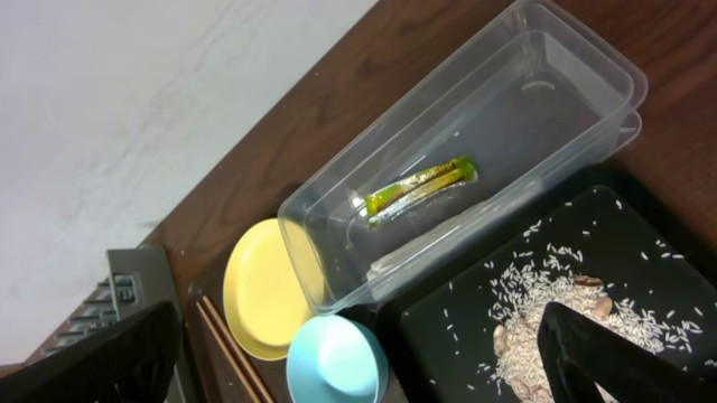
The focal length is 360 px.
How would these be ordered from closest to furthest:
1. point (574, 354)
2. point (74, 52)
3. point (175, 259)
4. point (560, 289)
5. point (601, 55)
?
point (574, 354), point (601, 55), point (560, 289), point (74, 52), point (175, 259)

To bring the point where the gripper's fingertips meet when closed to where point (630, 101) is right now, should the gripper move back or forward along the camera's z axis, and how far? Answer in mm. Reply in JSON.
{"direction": "forward", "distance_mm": 138}

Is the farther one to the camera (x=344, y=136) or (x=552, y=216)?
(x=344, y=136)

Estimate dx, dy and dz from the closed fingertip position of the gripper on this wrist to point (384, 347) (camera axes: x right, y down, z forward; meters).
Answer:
(0.032, 0.124, 0.296)

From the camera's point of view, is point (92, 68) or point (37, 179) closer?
point (92, 68)

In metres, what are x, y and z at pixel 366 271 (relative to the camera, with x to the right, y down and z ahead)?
(0.014, 0.085, 0.430)

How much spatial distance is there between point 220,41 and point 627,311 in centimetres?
52.4

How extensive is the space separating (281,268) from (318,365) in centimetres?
14.0

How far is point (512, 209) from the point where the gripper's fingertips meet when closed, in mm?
274

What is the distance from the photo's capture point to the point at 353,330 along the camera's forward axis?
0.411 metres

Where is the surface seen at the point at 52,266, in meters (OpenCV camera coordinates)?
(-0.572, 0.127, 0.679)

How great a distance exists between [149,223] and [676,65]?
79.0 centimetres

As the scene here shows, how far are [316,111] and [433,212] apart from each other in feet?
0.797

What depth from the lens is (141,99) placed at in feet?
1.593

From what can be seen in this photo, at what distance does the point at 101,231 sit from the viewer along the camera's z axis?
0.657m

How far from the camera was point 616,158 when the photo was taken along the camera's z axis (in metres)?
0.320

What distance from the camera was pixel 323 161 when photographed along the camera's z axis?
1.674 ft

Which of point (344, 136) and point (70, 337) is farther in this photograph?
point (70, 337)

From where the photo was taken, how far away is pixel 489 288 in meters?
0.355

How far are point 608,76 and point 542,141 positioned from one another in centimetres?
9.8

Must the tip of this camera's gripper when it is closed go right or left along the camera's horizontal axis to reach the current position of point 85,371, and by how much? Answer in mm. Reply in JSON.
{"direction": "left", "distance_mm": 50}

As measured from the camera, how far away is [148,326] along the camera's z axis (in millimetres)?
85

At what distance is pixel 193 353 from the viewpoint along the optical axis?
574mm

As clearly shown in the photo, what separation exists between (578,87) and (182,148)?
544mm

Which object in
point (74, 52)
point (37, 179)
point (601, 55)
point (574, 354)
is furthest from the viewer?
point (37, 179)

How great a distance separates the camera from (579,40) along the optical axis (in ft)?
0.876

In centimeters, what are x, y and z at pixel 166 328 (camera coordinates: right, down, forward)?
(-4.8, 3.3, 9.2)
